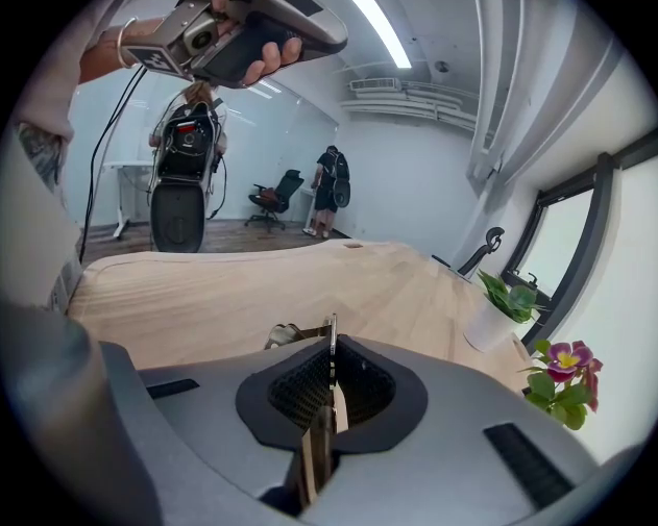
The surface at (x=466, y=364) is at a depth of 19 centimeters.
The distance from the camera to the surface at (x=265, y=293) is 22 centimeters.
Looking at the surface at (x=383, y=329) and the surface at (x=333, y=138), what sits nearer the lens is the surface at (x=383, y=329).
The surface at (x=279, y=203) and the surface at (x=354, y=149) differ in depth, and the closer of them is the surface at (x=279, y=203).
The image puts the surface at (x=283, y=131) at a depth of 224 centimeters.
